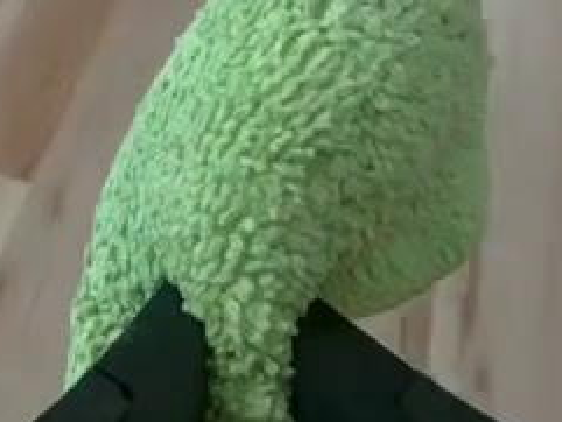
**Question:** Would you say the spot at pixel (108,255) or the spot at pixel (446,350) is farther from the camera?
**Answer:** spot at pixel (446,350)

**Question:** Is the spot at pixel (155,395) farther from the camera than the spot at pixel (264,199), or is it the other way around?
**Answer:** spot at pixel (264,199)

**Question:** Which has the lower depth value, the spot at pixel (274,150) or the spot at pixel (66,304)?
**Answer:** spot at pixel (274,150)

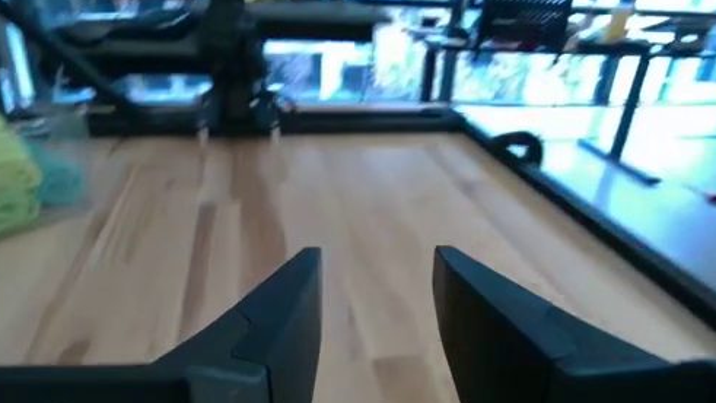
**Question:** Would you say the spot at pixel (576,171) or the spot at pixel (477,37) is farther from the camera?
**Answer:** spot at pixel (576,171)

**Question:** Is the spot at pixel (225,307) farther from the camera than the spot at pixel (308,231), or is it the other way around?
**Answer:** spot at pixel (308,231)

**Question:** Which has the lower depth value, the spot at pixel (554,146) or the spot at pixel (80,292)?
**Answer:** spot at pixel (80,292)

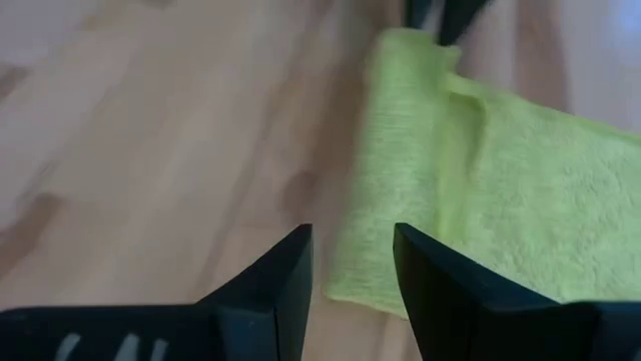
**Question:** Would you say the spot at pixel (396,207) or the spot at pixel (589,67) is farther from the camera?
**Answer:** spot at pixel (589,67)

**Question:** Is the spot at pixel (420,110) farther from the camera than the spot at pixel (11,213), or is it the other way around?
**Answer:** spot at pixel (420,110)

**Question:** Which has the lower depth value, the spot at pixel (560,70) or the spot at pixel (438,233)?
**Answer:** spot at pixel (438,233)

